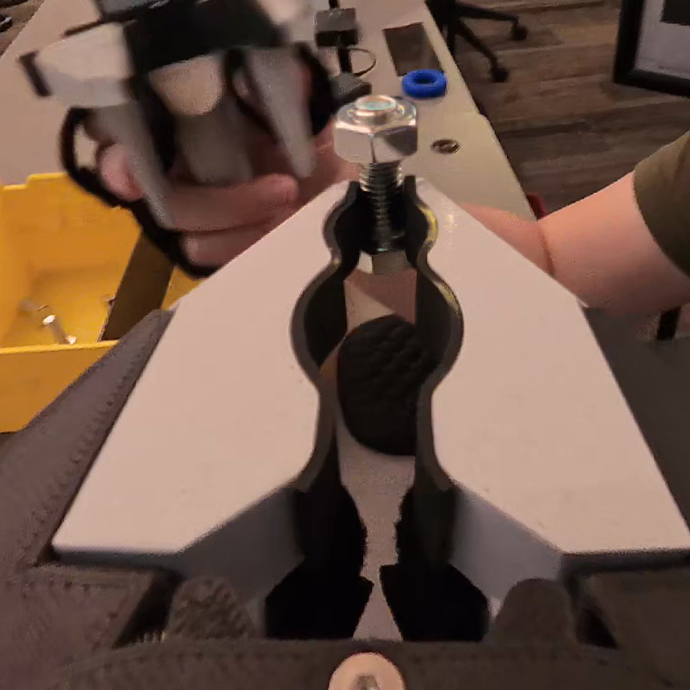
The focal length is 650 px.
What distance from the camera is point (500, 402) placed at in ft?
0.266

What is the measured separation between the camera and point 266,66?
0.183 metres

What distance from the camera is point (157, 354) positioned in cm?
9.1

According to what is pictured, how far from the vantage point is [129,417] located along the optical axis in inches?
3.27

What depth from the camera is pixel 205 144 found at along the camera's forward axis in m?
0.242

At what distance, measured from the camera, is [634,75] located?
0.764 m

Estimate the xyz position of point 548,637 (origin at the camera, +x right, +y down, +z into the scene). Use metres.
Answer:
(0.018, 0.025, 0.060)

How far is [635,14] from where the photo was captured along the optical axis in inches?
27.77

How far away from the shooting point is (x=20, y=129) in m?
0.911

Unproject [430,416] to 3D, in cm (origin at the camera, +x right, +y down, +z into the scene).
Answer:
(1.1, 0.8, 8.0)

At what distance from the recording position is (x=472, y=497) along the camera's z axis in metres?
0.072
